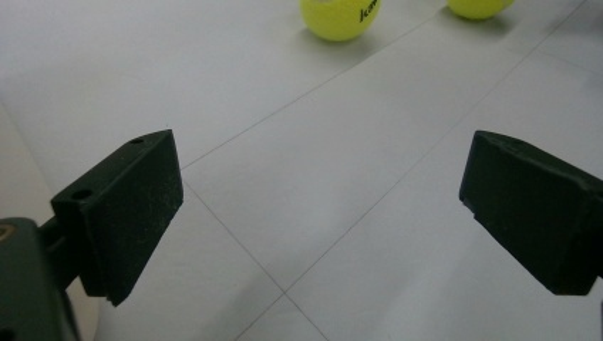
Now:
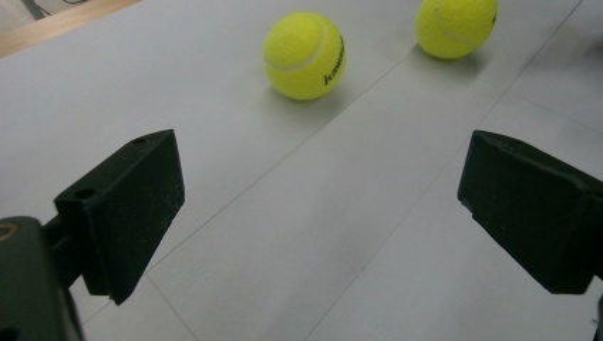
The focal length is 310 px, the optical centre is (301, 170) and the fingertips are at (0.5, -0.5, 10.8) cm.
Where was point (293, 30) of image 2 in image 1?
out of view
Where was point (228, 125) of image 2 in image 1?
[259, 58]
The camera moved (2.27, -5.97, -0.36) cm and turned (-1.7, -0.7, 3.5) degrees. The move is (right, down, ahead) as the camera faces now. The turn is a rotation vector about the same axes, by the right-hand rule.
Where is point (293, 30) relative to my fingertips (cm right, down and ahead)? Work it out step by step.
Same point in image 1: out of view, so can't triangulate
Depth by eye ≈ 21.8 cm
Right of the camera = (x − centre x) × depth / focal length = (293 − 301) × 21.8 / 310 = -0.6 cm
Down from the camera = (y − centre y) × depth / focal length = (30 − 170) × 21.8 / 310 = -9.8 cm
From the fingertips = (right, down, depth) − fingertips = (-0.6, -9.8, 21.8) − (0.5, -0.5, 10.8) = (-1.1, -9.3, 11.0) cm
Is that point where the fingertips would close? no
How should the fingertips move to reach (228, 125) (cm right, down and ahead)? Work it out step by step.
Same point in image 1: (259, 58)
Lens distortion: small
Corrected for the turn = (259, 58) rotated by (1.7, 0.7, -3.5) degrees = (255, 50)
Parallax in y = 50 − 125 = -75 px
Pixels from centre = 50 − 170 = -120 px
Depth = (focal length × move down − pixels from centre × move ahead) / parallax = (310 × (-5.97) − (-120) × (-0.36)) / (-75) = (-1850.7 − 43.2) / (-75) = -1893.9 / (-75) = 25.3 cm
Right of the camera = (x − centre x) × depth / focal length = (228 − 301) × 25.3 / 310 = -6.0 cm
Down from the camera = (y − centre y) × depth / focal length = (125 − 170) × 25.3 / 310 = -3.7 cm
From the fingertips = (right, down, depth) − fingertips = (-6.0, -3.7, 25.3) − (0.5, -0.5, 10.8) = (-6.5, -3.2, 14.5) cm
Is that point where the fingertips would close? no
